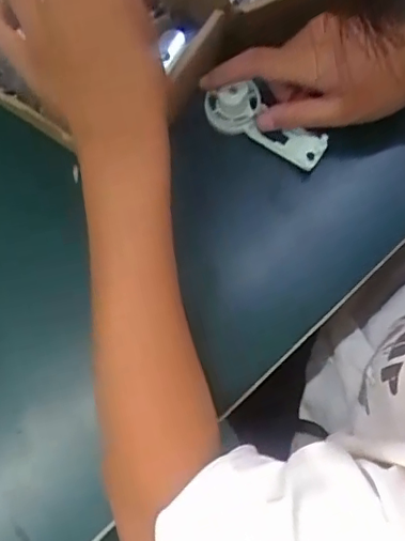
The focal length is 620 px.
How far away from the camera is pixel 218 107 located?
0.45m

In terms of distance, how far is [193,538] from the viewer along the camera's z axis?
0.993 ft

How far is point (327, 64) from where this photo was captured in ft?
1.35

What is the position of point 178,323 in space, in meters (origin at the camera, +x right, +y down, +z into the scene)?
(-0.015, 0.034, 0.393)

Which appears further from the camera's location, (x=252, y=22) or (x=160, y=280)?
(x=252, y=22)

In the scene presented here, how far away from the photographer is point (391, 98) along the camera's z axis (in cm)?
43.1

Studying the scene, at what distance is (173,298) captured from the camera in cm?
38.7

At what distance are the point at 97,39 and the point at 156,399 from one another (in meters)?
0.21

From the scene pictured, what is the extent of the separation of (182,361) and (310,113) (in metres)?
0.19

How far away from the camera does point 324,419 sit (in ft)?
1.61

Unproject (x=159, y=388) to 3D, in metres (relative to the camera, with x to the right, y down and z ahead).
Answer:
(-0.027, 0.076, 0.395)

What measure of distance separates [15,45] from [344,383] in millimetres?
335

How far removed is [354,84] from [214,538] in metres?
0.30

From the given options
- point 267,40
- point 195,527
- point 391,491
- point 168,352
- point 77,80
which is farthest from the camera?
point 267,40

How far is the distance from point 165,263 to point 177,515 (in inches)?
5.73

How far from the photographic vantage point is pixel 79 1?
1.090 feet

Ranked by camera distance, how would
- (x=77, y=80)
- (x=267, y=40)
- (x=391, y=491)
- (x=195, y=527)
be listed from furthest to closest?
(x=267, y=40), (x=77, y=80), (x=195, y=527), (x=391, y=491)

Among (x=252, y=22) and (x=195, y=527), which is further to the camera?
(x=252, y=22)

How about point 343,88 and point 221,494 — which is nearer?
point 221,494

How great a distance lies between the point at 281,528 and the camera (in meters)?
0.26

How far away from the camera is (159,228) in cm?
36.9

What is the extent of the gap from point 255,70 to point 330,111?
0.06m

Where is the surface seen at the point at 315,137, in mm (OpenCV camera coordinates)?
(81, -94, 444)
